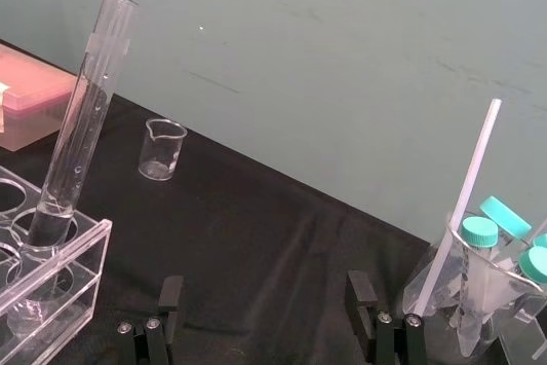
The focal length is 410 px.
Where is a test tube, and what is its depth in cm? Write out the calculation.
Pixel: (107, 49)
Endpoints: (65, 117), (100, 128)
Apparent size = √((100 − 65)² + (128 − 117)²) = 37 px
Actual size ≈ 1.7 cm
Distance = focal length × actual size / apparent size = 410 × 1.7 / 37 = 18.8 cm
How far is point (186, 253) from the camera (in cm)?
32.2
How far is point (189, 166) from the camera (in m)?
0.43
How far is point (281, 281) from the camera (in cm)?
33.0
